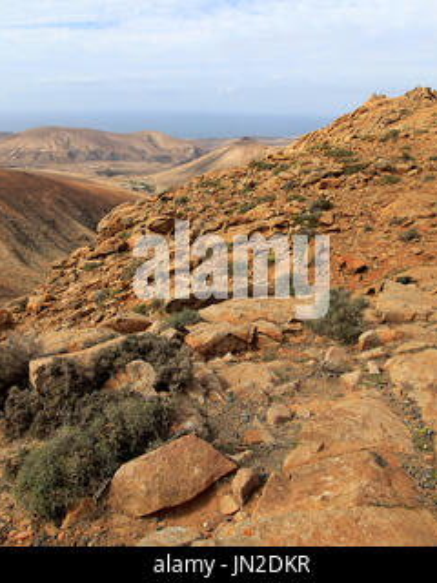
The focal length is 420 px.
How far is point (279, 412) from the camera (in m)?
4.527
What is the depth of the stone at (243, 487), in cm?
335.9
